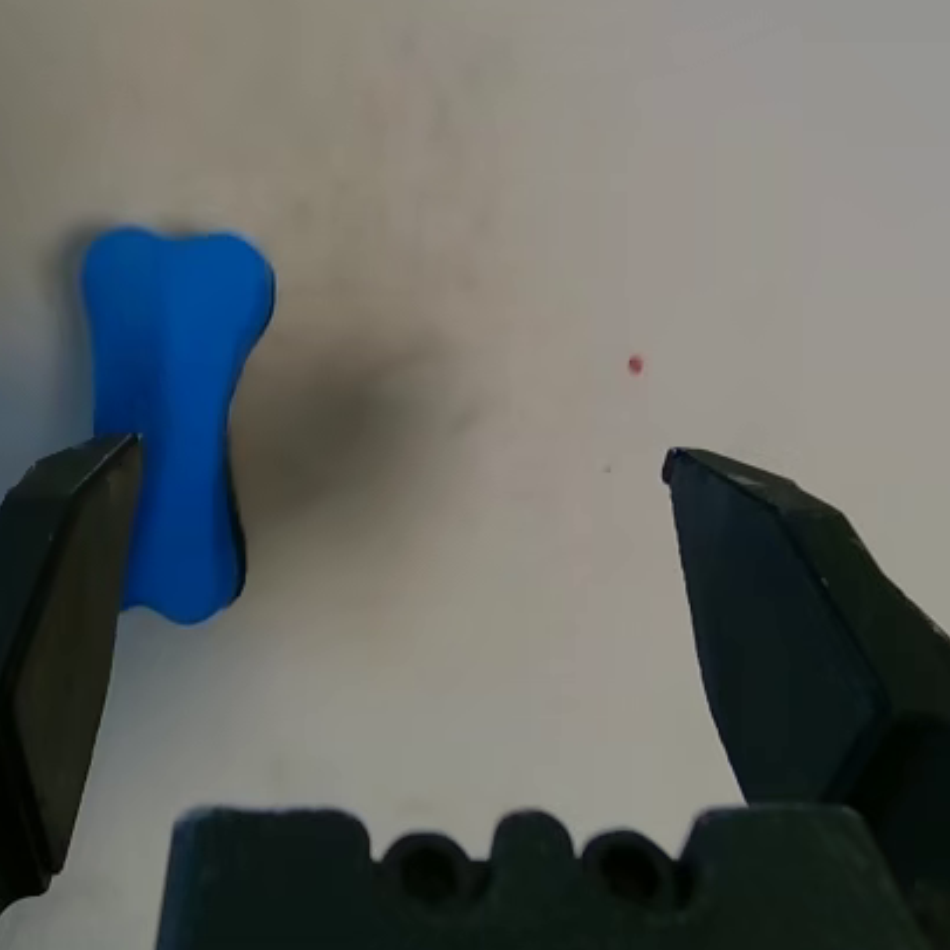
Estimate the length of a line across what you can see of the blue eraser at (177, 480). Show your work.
Actual span ≈ 7.3 cm
Opposite edges: (177, 237), (177, 621)
Span in the image = 621 − 237 = 384 px
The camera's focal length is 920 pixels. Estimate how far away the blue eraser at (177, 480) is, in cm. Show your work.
Distance = focal length × actual span ÷ span in the image = 920 × 7.3 ÷ 384 = 17.5 cm
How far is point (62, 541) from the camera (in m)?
0.095
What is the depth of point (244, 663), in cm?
19.5
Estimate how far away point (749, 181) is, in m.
0.197
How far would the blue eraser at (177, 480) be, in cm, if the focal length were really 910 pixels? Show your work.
Distance = focal length × actual span ÷ span in the image = 910 × 7.3 ÷ 384 = 17.3 cm
